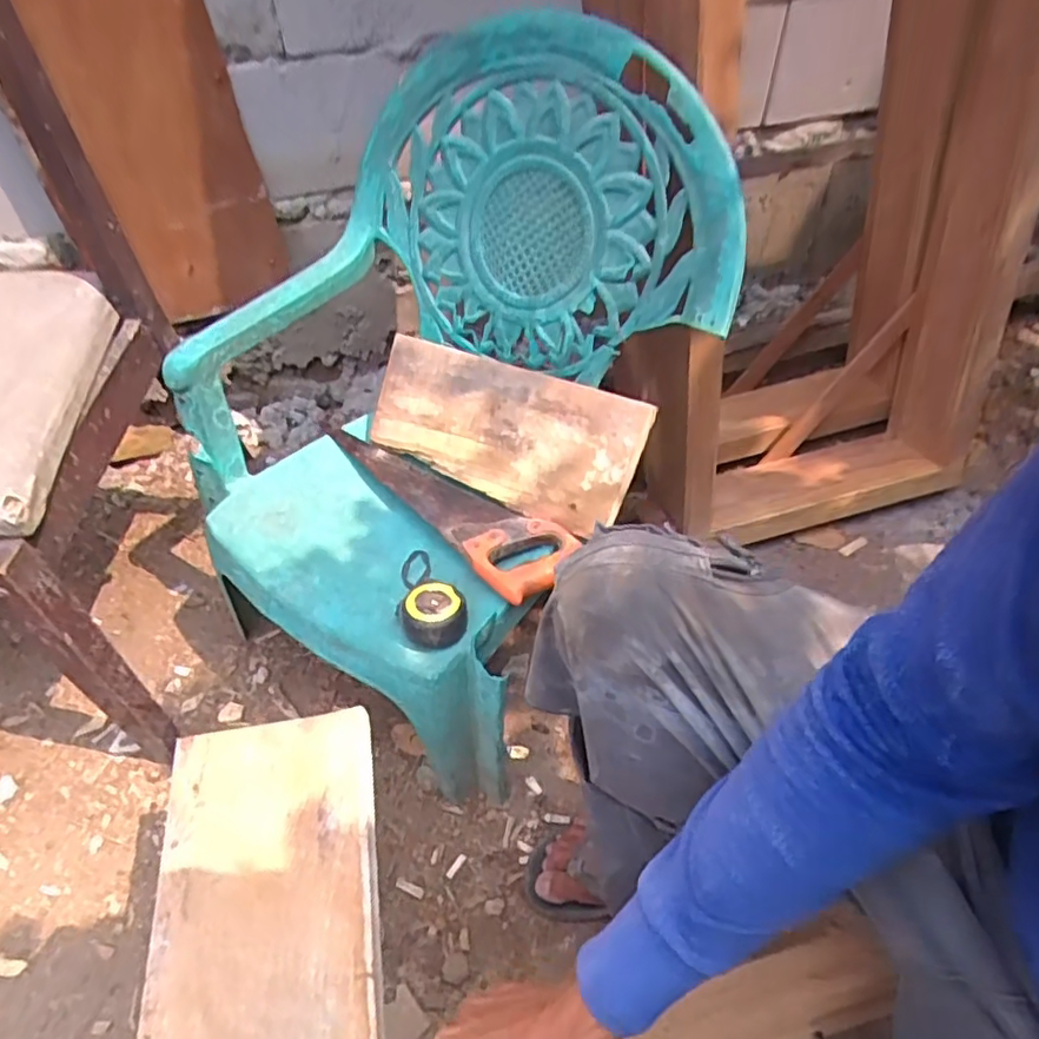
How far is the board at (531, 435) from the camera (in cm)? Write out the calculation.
Opposite edges: (376, 401), (634, 478)
Actual size ≈ 34.4 cm
Size in the image = sqrt((634 - 376)^2 + (478 - 401)^2) = 269 px
Focal length ≈ 730 px
Depth = focal length * actual size / size in the image = 730 * 34.4 / 269 = 93.4 cm
